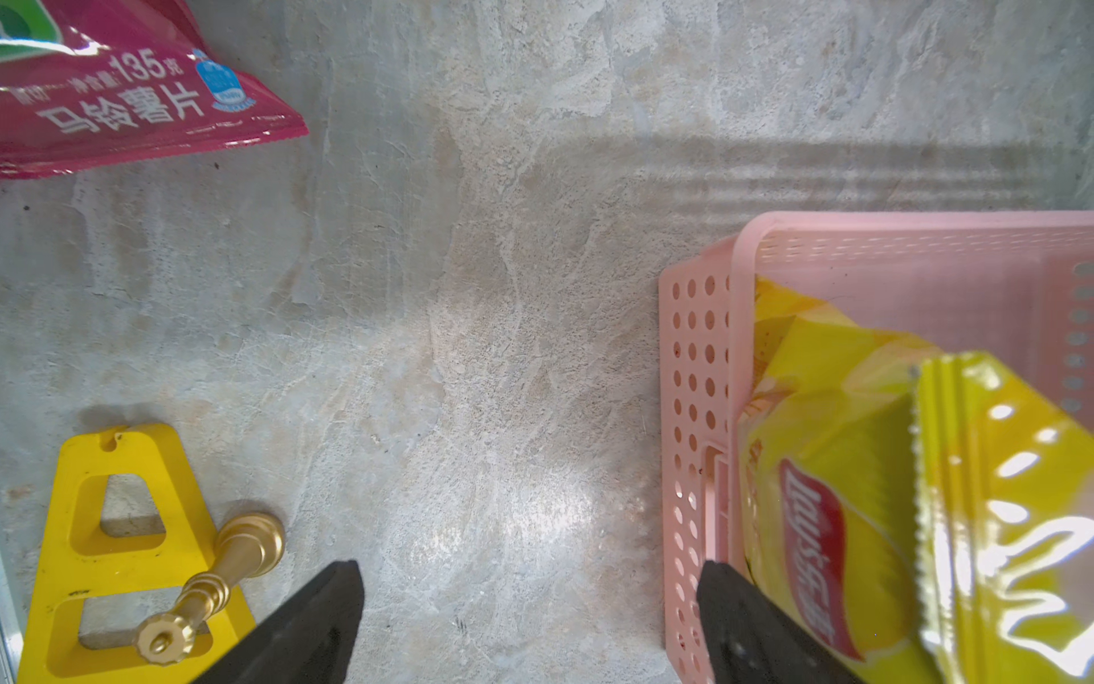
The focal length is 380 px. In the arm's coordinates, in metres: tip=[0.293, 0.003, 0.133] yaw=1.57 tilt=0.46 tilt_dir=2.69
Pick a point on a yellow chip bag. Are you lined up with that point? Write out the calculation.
Yellow chip bag: pixel (822, 500)
Spot straight below the gripper: (484, 440)
Offset right in the image: about 0.069 m
Offset up in the image: about 0.018 m, ignoring height (the point only appears below the landing spot because of the viewpoint)
Image right, in the arm's axes = (cos(yaw), sin(yaw)) = (cos(1.57), sin(1.57)) = (0.001, 1.000)
Image up, in the arm's axes = (-sin(yaw), cos(yaw)) = (-1.000, 0.001)
Move = offset right * image right + offset up * image up = 0.069 * (0.001, 1.000) + 0.018 * (-1.000, 0.001) = (-0.018, 0.069) m
Target = tip + move = (0.293, 0.003) + (-0.018, 0.069) = (0.275, 0.072) m
Length of the move = sqrt((-0.018)^2 + 0.069^2) = 0.071 m
Lined up (within 0.02 m)? 0.071 >= 0.02, so no
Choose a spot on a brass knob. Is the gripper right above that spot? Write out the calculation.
Brass knob: pixel (252, 535)
Spot straight below the gripper: (484, 440)
Offset right in the image: about -0.114 m
Offset up in the image: about -0.034 m
Image right, in the arm's axes = (cos(yaw), sin(yaw)) = (cos(1.57), sin(1.57)) = (0.001, 1.000)
Image up, in the arm's axes = (-sin(yaw), cos(yaw)) = (-1.000, 0.001)
Move = offset right * image right + offset up * image up = -0.114 * (0.001, 1.000) + (-0.034) * (-1.000, 0.001) = (0.034, -0.114) m
Target = tip + move = (0.293, 0.003) + (0.034, -0.114) = (0.327, -0.111) m
Length of the move = sqrt(0.034^2 + (-0.114)^2) = 0.119 m
Lined up (within 0.02 m)? 0.119 >= 0.02, so no
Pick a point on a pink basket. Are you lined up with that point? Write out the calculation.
Pink basket: pixel (982, 281)
Spot straight below the gripper: (484, 440)
Offset right in the image: about 0.358 m
Offset up in the image: about 0.092 m
Image right, in the arm's axes = (cos(yaw), sin(yaw)) = (cos(1.57), sin(1.57)) = (0.001, 1.000)
Image up, in the arm's axes = (-sin(yaw), cos(yaw)) = (-1.000, 0.001)
Move = offset right * image right + offset up * image up = 0.358 * (0.001, 1.000) + 0.092 * (-1.000, 0.001) = (-0.092, 0.358) m
Target = tip + move = (0.293, 0.003) + (-0.092, 0.358) = (0.201, 0.361) m
Length of the move = sqrt((-0.092)^2 + 0.358^2) = 0.370 m
Lined up (within 0.02 m)? 0.370 >= 0.02, so no
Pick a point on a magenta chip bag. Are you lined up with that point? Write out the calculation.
Magenta chip bag: pixel (115, 89)
Spot straight below the gripper: (484, 440)
Offset right in the image: about -0.126 m
Offset up in the image: about 0.134 m
Image right, in the arm's axes = (cos(yaw), sin(yaw)) = (cos(1.57), sin(1.57)) = (0.001, 1.000)
Image up, in the arm's axes = (-sin(yaw), cos(yaw)) = (-1.000, 0.001)
Move = offset right * image right + offset up * image up = -0.126 * (0.001, 1.000) + 0.134 * (-1.000, 0.001) = (-0.134, -0.126) m
Target = tip + move = (0.293, 0.003) + (-0.134, -0.126) = (0.159, -0.123) m
Length of the move = sqrt((-0.134)^2 + (-0.126)^2) = 0.184 m
Lined up (within 0.02 m)? 0.184 >= 0.02, so no
